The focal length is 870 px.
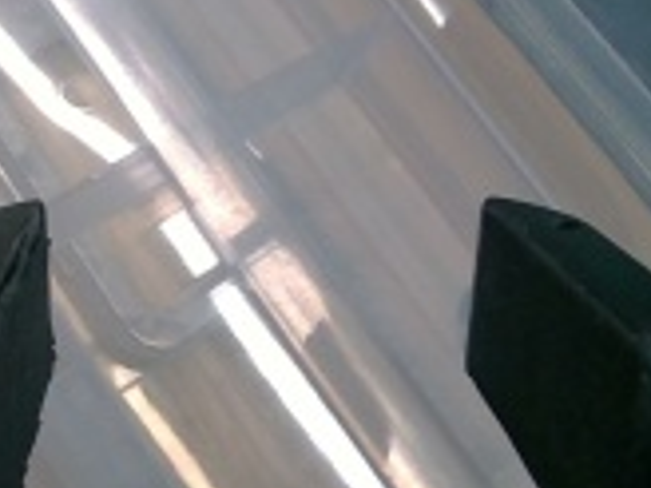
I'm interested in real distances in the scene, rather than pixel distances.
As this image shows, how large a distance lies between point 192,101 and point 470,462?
15.3cm

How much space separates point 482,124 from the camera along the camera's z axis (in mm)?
341

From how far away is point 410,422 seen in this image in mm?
290

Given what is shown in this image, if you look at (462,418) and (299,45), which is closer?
(462,418)

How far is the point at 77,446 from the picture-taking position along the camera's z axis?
250 millimetres

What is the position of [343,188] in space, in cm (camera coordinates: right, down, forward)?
(0.5, -2.0, 31.0)

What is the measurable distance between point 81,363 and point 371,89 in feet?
0.490

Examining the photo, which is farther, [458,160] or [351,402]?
[458,160]

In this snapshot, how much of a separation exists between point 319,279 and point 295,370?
0.108ft

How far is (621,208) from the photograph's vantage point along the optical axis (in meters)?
0.351

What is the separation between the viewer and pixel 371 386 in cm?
28.9

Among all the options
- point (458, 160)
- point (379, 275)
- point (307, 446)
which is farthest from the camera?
point (458, 160)

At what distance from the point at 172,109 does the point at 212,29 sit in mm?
38

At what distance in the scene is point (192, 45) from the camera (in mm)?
309

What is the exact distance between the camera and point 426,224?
0.317 metres

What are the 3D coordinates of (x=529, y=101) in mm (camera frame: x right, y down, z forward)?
(79, -57, 353)

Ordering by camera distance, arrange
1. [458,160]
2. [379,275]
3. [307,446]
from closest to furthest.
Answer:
[307,446]
[379,275]
[458,160]

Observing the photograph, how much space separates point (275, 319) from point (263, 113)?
7.6 centimetres

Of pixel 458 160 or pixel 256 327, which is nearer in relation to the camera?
pixel 256 327

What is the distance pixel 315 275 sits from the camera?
0.969ft

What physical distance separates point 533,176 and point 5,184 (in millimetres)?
195

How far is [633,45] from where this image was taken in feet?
1.235

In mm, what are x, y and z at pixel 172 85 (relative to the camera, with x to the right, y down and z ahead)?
(-54, -56, 300)
